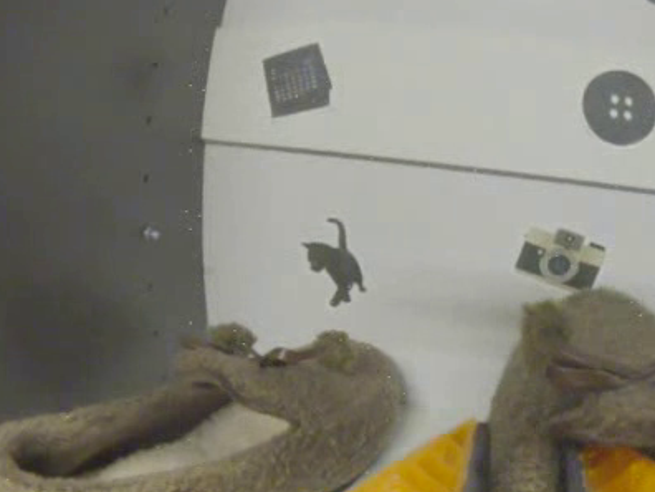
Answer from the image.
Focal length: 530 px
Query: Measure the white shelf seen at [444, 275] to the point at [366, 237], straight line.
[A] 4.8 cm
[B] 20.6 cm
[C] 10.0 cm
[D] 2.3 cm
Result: A
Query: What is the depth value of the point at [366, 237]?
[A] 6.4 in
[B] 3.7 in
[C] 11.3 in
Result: C
